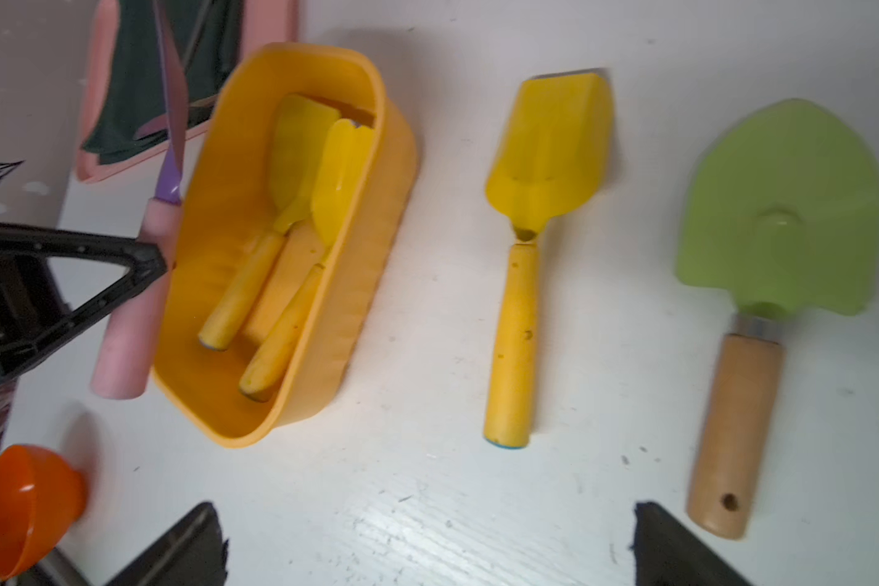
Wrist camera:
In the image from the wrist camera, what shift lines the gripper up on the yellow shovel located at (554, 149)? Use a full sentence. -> In the wrist camera view, aligning the jaws with the yellow shovel located at (554, 149) takes a move of 7.0 cm right and 5.0 cm up.
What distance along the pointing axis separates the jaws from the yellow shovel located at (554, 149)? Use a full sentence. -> Along the gripper's pointing direction, the yellow shovel located at (554, 149) lies ahead of the fingertips by 16.9 cm.
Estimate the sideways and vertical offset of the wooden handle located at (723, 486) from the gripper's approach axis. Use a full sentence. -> To center the wooden handle located at (723, 486) on the tool axis, the gripper moves 12.6 cm right and 6.0 cm down.
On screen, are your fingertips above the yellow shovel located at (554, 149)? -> No.
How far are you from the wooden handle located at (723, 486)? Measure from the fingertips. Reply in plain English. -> Distance from the fingertips to the wooden handle located at (723, 486): 15.2 cm.
